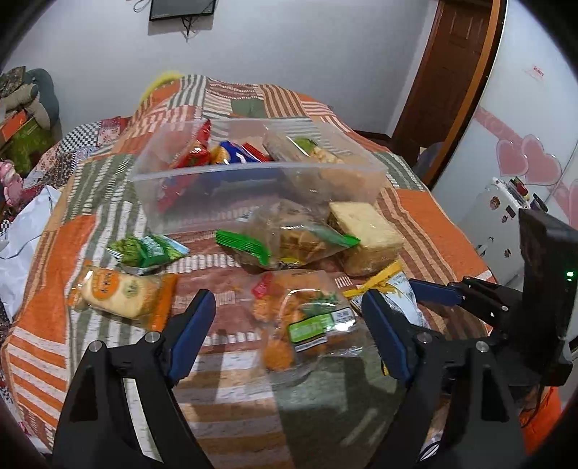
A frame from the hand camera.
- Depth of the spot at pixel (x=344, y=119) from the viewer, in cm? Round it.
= 186
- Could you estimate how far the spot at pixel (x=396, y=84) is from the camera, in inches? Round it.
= 65
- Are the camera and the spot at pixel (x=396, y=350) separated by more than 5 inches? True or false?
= False
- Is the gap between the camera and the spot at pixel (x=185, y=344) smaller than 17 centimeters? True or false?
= True
